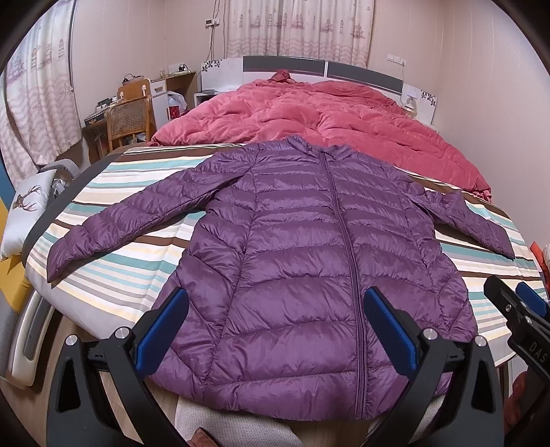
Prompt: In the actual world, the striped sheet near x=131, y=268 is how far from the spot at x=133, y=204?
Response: 16.1 centimetres.

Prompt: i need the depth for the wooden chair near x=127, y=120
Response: 111.2 centimetres.

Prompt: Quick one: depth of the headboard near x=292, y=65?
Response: 185.1 centimetres.

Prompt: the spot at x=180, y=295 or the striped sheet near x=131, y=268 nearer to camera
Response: The spot at x=180, y=295.

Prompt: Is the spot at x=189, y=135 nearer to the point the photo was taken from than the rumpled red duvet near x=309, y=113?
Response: Yes.

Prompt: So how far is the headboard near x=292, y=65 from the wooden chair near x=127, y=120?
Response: 181.6 centimetres.

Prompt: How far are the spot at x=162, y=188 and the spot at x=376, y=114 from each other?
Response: 120.0 centimetres.

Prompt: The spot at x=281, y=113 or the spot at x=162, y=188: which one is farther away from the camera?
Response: The spot at x=281, y=113.

